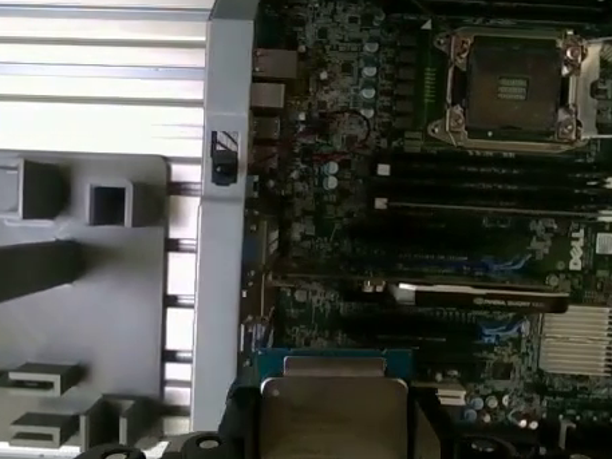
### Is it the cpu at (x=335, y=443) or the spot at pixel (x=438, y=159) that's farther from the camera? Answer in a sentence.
The spot at pixel (x=438, y=159) sits farther back.

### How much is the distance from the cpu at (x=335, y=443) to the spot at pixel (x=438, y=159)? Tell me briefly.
Estimated: 0.229m.

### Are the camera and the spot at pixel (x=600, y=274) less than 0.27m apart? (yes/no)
no

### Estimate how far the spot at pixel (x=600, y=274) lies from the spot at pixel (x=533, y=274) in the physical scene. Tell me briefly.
Straight line: 0.044m.

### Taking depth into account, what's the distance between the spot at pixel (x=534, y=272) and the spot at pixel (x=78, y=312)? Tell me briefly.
Roughly 0.311m.

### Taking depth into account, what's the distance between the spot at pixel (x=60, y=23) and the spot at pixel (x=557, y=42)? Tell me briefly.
Just about 0.331m.

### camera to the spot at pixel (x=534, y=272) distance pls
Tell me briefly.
Looks like 0.347m.

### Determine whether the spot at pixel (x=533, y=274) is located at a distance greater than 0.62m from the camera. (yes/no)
no

